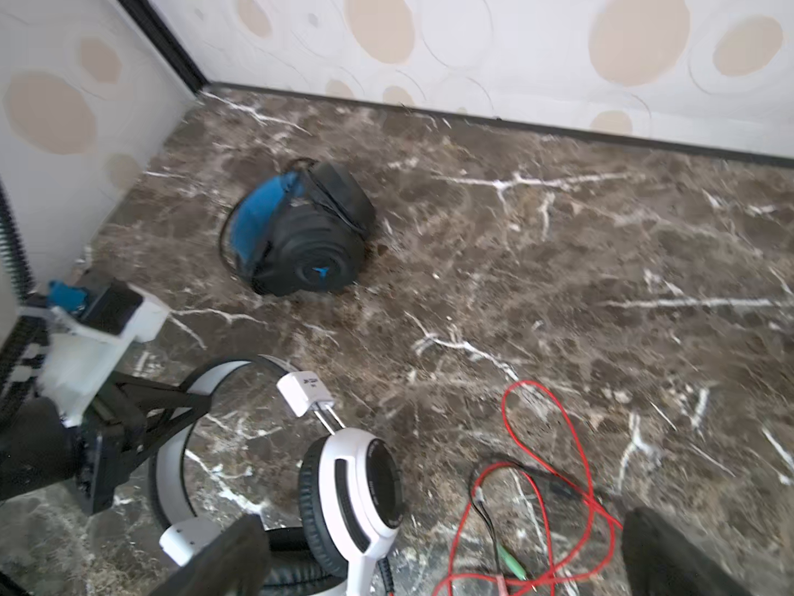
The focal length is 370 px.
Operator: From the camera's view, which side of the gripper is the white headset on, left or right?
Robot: Left.
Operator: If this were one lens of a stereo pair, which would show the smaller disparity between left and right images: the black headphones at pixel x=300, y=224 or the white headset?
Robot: The black headphones.
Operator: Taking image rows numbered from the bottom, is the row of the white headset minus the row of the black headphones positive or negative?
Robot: Negative.
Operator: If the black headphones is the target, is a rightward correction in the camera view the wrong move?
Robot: Yes.
